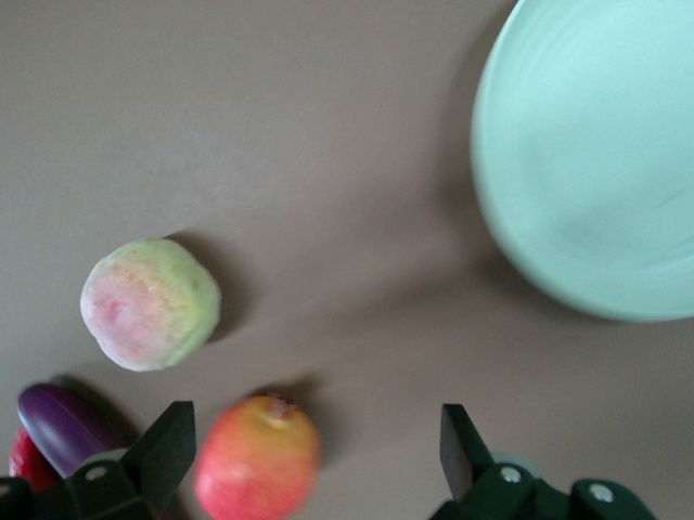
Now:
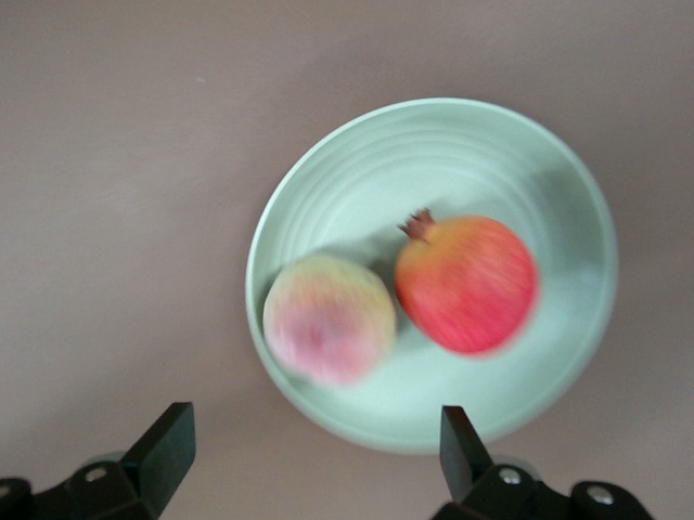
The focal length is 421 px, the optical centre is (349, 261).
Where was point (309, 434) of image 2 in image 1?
[494, 306]
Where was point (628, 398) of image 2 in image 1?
out of view
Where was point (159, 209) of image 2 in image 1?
[375, 31]
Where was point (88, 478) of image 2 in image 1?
on the gripper
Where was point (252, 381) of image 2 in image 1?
[442, 237]
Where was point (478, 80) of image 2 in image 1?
out of view
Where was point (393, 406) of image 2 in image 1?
[600, 271]
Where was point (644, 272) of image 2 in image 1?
out of view
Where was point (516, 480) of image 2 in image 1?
on the gripper
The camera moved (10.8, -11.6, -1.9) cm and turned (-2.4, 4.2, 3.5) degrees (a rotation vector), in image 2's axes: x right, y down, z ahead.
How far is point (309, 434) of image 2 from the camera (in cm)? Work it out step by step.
Match in image 1: (494, 306)
Lens distortion: small
Without the rotation = (494, 306) rotated by (2.4, -4.2, -3.5) degrees = (462, 280)
Disparity in y = 280 - 434 = -154 px
Pixels from centre = 280 - 261 = 19 px
Depth = (focal length * move down - pixels from centre * move ahead) / disparity = (421 * (-11.6) - 19 * (-1.9)) / (-154) = (-4883.6 - (-36.1)) / (-154) = -4847.5 / (-154) = 31.5 cm
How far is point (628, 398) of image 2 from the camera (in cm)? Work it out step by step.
Match in image 1: out of view, so can't triangulate
Depth by eye ≈ 31.0 cm
